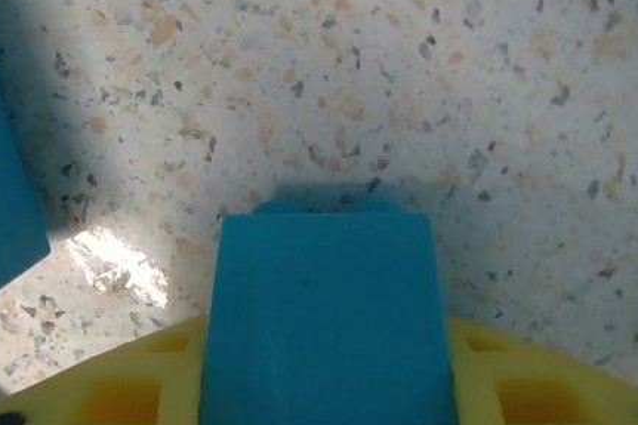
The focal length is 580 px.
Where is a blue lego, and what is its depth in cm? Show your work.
Location: (310, 403)
Edges: (207, 342), (447, 342)
Size in pixels = 447 − 207 = 240 px
Physical size ≈ 3.2 cm
Depth = focal length × physical size ÷ size in pixels = 580 × 3.2 ÷ 240 = 7.7 cm
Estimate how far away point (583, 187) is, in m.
0.100
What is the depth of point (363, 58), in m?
0.097
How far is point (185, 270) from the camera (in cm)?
10.2
